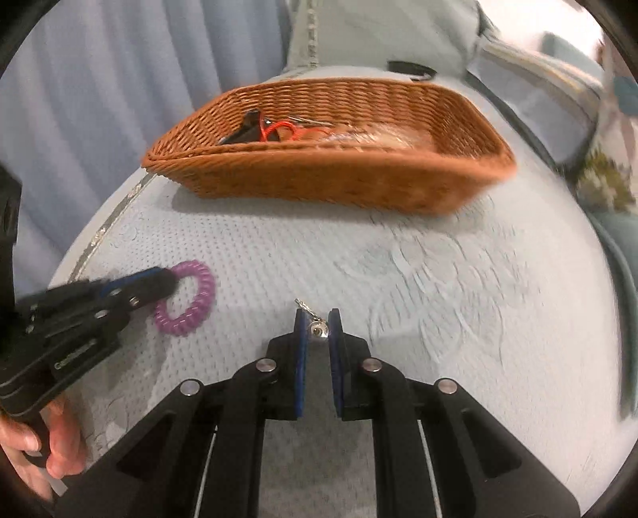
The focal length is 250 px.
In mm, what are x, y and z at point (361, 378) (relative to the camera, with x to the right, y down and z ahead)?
(14, 39, 73)

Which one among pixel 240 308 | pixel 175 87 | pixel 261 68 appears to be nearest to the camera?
pixel 240 308

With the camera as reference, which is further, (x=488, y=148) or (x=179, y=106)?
(x=179, y=106)

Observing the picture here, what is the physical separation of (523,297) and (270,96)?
0.33m

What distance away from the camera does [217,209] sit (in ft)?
0.66

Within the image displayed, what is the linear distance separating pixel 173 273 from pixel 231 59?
0.80 m

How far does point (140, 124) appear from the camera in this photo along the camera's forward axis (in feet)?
1.31

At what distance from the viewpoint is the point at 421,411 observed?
62 millimetres

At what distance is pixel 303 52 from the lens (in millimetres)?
759

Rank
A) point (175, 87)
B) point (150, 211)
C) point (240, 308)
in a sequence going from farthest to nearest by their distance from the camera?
1. point (175, 87)
2. point (150, 211)
3. point (240, 308)

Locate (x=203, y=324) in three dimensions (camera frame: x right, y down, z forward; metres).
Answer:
(-0.071, 0.041, 0.137)

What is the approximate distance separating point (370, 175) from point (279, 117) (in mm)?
200

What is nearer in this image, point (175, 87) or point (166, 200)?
point (166, 200)

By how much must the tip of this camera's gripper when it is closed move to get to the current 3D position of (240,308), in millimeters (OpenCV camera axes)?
(-48, -7, 12)

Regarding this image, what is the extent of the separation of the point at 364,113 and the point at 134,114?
50.9 centimetres

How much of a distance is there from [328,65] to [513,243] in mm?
1012

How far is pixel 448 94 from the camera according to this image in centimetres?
19.6

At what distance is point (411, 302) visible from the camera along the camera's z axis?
132 millimetres

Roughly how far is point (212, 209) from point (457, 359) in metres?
0.22

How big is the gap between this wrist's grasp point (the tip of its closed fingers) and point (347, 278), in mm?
34

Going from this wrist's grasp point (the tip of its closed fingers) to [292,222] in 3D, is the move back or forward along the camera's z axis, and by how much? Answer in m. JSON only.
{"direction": "forward", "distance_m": 0.050}

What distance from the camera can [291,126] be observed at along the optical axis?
0.607 feet

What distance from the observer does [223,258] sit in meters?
0.17

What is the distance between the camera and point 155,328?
5.37 inches

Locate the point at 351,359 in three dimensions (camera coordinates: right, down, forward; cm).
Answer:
(1.2, 3.6, 8.2)

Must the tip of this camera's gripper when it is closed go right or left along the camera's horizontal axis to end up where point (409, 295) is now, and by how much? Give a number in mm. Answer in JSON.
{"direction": "right", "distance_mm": 52}

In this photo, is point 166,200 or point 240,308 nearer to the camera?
point 240,308
